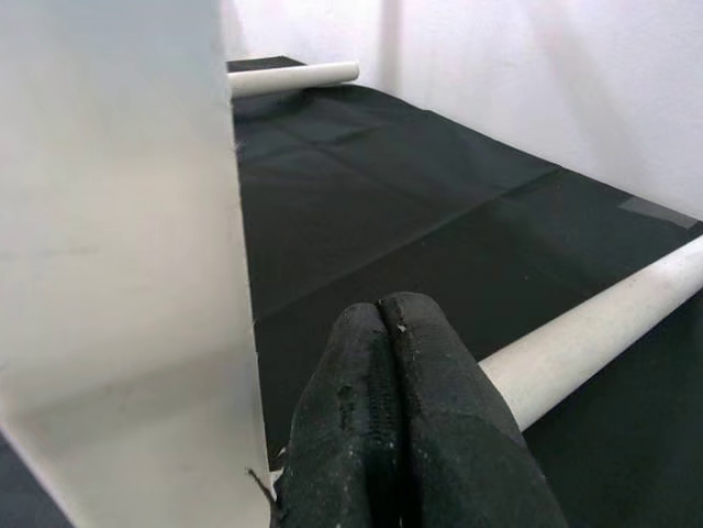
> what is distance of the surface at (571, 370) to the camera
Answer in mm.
roughly 266 millimetres
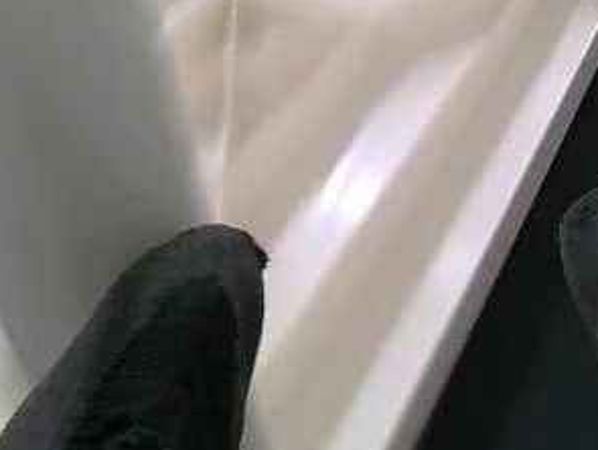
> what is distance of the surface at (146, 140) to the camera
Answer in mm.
roughly 97 millimetres
